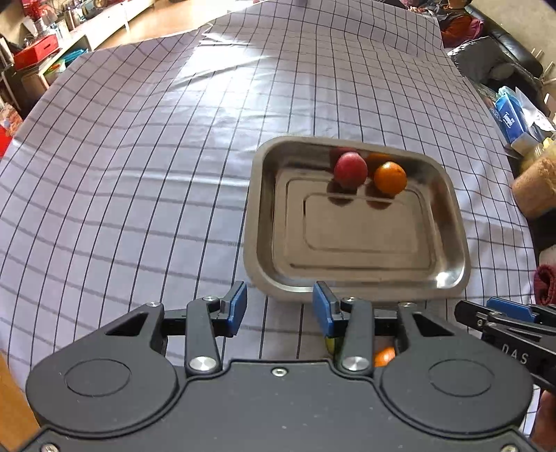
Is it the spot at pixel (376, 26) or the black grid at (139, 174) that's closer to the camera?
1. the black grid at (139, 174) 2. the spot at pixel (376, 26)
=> 1
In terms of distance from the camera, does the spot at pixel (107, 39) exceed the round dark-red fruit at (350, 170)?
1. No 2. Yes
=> 2
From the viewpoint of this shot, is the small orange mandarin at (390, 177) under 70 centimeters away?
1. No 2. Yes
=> 2
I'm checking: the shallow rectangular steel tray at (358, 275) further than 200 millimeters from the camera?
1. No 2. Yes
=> 2
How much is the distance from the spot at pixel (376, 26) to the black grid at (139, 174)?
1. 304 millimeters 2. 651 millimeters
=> 2
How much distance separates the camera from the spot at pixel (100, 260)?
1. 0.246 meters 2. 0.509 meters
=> 1
